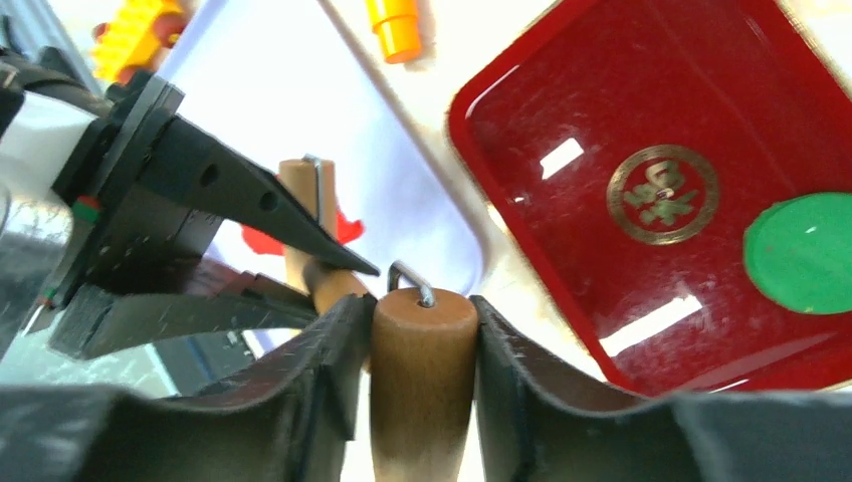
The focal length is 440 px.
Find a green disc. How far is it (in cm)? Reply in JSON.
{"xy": [801, 253], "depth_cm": 21.4}
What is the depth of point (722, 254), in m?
0.234
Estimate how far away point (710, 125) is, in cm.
22.8
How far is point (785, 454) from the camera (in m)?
0.031
